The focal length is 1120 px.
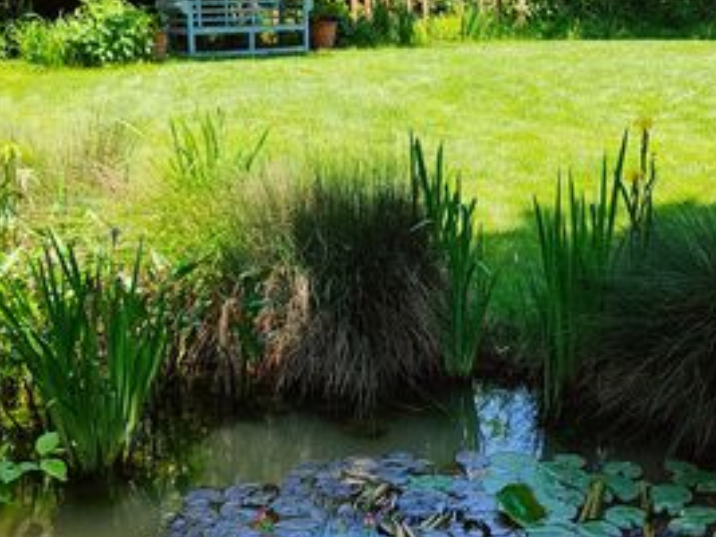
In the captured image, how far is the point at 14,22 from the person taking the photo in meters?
13.6

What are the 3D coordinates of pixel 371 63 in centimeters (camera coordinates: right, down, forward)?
(15, -216, 1198)

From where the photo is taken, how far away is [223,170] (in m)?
5.28

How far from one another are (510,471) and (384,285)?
3.50 feet

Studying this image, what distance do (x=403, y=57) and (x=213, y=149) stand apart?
284 inches

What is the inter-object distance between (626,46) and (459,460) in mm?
9399

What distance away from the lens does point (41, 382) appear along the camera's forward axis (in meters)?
3.71

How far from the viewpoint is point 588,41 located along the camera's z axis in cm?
1382

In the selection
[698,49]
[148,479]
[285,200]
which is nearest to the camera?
[148,479]

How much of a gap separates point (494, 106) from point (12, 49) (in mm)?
6569

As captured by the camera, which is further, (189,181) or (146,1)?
(146,1)

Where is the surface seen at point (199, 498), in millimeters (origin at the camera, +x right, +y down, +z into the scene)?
(-527, 769, 3737)

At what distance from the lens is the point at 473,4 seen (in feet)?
50.4

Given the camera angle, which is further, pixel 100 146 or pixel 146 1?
pixel 146 1

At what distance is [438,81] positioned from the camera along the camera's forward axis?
10.3 meters

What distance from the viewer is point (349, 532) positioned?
343cm

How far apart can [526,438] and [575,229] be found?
2.62ft

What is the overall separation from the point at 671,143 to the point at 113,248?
14.7 ft

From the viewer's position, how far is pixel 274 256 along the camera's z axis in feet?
15.1

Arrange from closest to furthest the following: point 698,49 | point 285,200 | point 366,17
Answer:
point 285,200 < point 698,49 < point 366,17

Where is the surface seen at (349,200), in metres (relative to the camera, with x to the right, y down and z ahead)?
(-0.03, -0.28, 4.75)

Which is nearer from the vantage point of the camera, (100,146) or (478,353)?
(478,353)

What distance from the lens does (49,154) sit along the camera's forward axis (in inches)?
222
